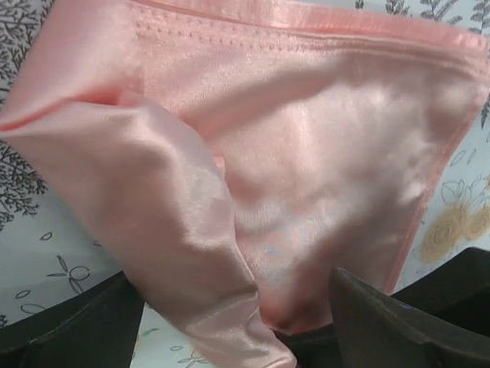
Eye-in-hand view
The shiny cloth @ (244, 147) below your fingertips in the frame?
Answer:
no
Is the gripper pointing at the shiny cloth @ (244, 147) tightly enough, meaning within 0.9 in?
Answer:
no
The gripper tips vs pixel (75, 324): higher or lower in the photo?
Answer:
higher
